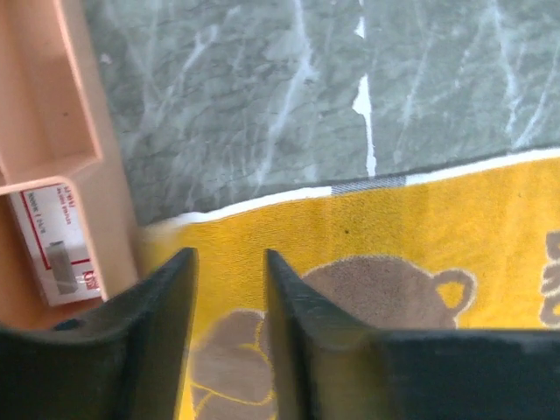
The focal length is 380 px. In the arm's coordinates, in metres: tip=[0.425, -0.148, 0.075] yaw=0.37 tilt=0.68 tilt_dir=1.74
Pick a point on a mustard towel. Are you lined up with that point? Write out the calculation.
Mustard towel: pixel (479, 249)
Spot straight below the gripper: (216, 217)
Gap right in the image ~ 0.174 m
Gap up in the image ~ -0.028 m
Image right, in the arm's axes = (cos(yaw), sin(yaw)) = (cos(0.37), sin(0.37)) = (0.932, 0.362)
Image up, in the arm's axes = (-sin(yaw), cos(yaw)) = (-0.362, 0.932)
Move = gap right * image right + gap up * image up = 0.174 * (0.932, 0.362) + (-0.028) * (-0.362, 0.932) = (0.172, 0.037) m
Goal = tip + move = (0.425, -0.148) + (0.172, 0.037) = (0.597, -0.111) m
Distance to move = sqrt(0.172**2 + 0.037**2) = 0.176 m
Lined up (within 0.02 m)? 0.176 >= 0.02, so no
